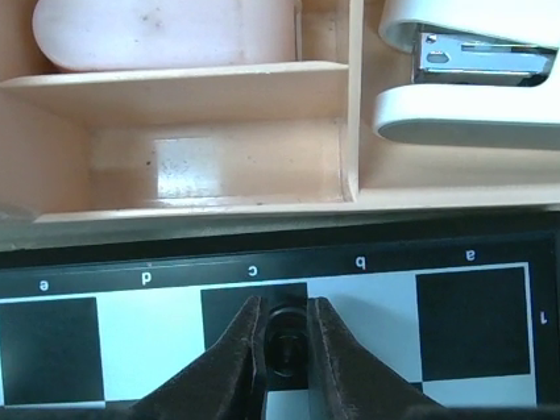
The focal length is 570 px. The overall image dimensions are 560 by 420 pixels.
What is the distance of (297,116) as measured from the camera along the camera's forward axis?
0.165 meters

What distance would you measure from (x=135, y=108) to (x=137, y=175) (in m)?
0.029

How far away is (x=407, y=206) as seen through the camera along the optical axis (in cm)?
14.0

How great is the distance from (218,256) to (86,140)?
0.173 ft

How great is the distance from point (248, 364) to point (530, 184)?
0.091m

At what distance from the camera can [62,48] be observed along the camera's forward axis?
0.137 metres

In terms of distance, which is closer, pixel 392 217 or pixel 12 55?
pixel 12 55

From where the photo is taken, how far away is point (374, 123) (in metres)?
0.139

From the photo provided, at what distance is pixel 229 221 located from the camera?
0.556 ft

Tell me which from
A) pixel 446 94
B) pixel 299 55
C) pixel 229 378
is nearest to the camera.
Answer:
pixel 229 378

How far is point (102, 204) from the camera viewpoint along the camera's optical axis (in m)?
0.176

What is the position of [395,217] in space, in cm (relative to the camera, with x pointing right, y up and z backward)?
(3.5, -0.3, -17.4)

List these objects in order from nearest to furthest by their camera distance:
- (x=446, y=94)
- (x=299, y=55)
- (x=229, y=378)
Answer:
1. (x=229, y=378)
2. (x=446, y=94)
3. (x=299, y=55)

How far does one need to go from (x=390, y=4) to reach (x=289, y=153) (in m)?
0.052

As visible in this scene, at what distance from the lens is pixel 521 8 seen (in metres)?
0.132

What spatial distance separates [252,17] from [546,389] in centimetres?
13.1

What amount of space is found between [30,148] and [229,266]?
0.062 m

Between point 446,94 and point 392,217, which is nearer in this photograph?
point 446,94

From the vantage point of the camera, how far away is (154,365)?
168mm

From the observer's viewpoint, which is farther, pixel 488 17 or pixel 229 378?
pixel 488 17

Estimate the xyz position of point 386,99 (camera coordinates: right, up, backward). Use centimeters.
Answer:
(2.5, 2.6, -13.5)

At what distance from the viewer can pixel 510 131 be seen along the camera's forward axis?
0.134m

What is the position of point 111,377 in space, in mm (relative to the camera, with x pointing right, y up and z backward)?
(-50, -50, -169)
